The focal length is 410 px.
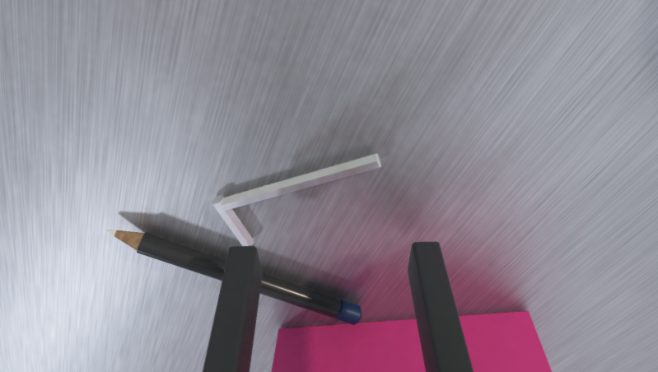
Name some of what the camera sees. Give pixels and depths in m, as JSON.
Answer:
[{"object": "hex key", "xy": [284, 188], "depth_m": 0.130}, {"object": "pen", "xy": [216, 271], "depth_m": 0.151}]

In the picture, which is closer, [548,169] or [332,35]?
[332,35]

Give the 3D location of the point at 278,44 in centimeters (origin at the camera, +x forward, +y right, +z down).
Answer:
(10.7, -1.3, -3.6)

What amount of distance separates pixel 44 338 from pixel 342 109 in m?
0.187

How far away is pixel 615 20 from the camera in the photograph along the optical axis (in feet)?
0.323

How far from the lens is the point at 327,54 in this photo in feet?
0.353

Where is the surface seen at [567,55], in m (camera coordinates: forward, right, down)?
(0.104, 0.061, -0.033)

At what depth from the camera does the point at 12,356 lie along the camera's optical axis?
212mm

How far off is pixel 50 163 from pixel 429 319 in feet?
0.413

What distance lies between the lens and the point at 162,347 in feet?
0.653

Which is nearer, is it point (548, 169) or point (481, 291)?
point (548, 169)

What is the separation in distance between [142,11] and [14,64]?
0.042 meters

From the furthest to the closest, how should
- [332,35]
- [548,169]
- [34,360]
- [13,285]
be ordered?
[34,360] → [13,285] → [548,169] → [332,35]

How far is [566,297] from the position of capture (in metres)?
0.161

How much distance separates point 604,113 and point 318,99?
79 millimetres

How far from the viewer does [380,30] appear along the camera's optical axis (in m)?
0.103

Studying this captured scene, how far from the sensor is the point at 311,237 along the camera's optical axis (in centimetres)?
14.9

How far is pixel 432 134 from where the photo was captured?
0.394 feet
